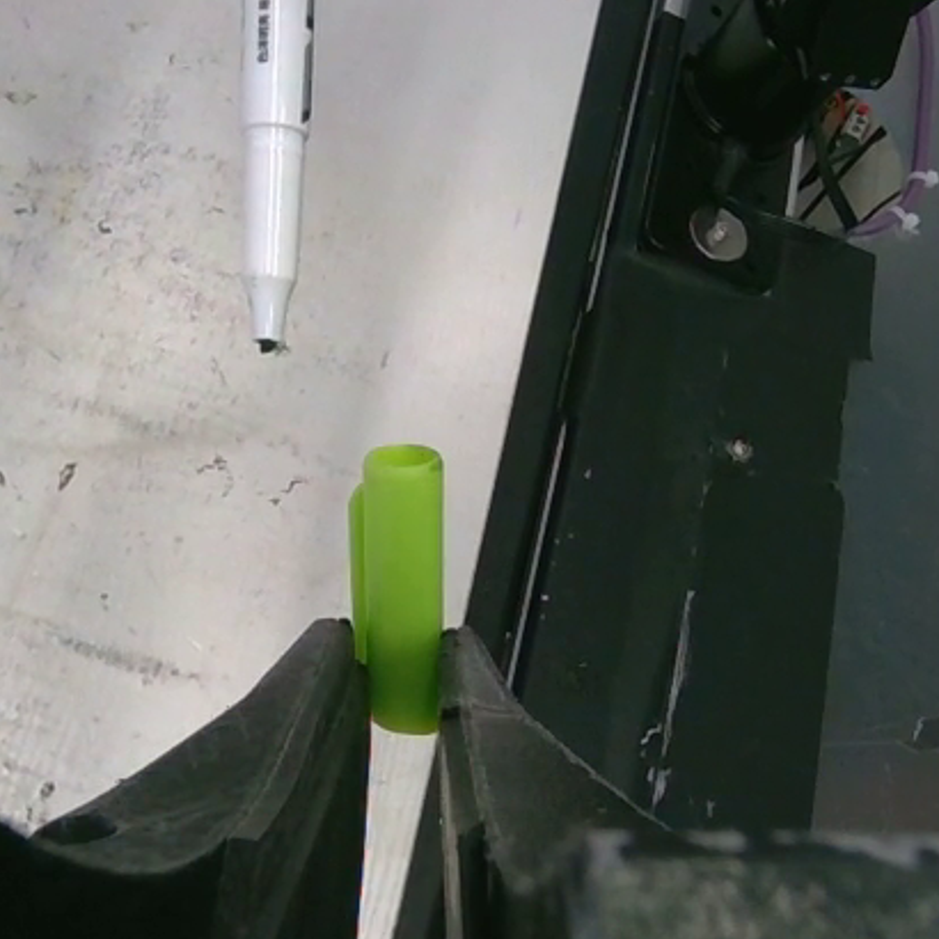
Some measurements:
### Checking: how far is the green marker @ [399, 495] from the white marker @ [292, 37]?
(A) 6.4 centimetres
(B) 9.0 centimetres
A

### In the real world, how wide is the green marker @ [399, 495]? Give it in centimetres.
1.2 centimetres

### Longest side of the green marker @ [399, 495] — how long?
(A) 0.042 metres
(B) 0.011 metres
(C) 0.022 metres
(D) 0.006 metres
A

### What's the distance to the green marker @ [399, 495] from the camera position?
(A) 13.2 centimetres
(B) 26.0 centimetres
A

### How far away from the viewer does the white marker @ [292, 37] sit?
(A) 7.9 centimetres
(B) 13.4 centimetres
B

